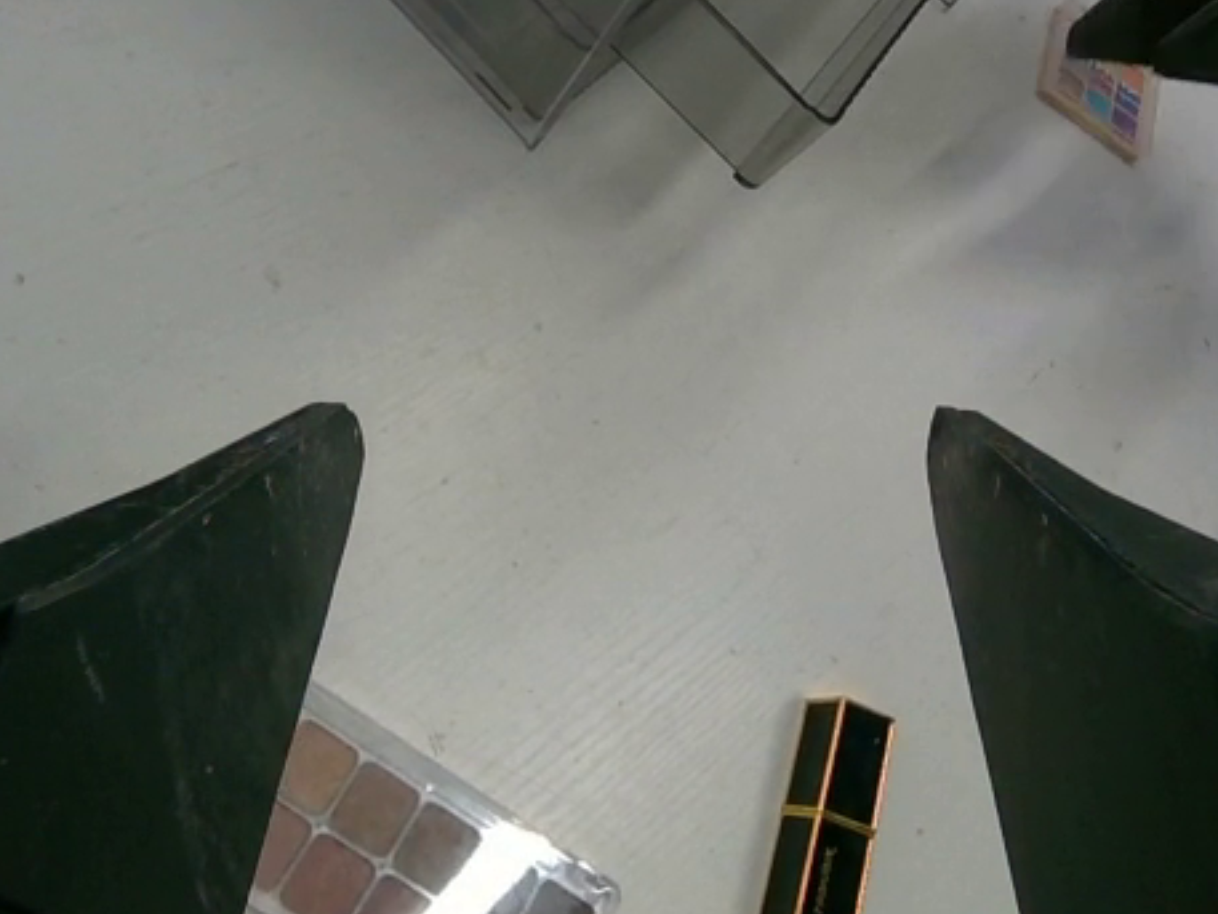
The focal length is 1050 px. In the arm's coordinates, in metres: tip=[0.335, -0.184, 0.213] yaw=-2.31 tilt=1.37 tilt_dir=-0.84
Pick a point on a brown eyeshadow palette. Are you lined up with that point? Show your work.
Brown eyeshadow palette: pixel (385, 848)
Where the gripper would land if lowered straight down: (363, 632)
Error right in the image: about 0.013 m
Error up in the image: about -0.057 m
Image right, in the arm's axes = (cos(yaw), sin(yaw)) = (cos(-2.31), sin(-2.31)) = (-0.674, -0.739)
Image up, in the arm's axes = (-sin(yaw), cos(yaw)) = (0.739, -0.674)
Move = error right * image right + error up * image up = 0.013 * (-0.674, -0.739) + (-0.057) * (0.739, -0.674) = (-0.051, 0.029) m
New position = tip + move = (0.335, -0.184) + (-0.051, 0.029) = (0.284, -0.155) m
Length of the move = sqrt((-0.051)^2 + 0.029^2) = 0.059 m
Lined up (within 0.02 m)? 0.059 >= 0.02, so no
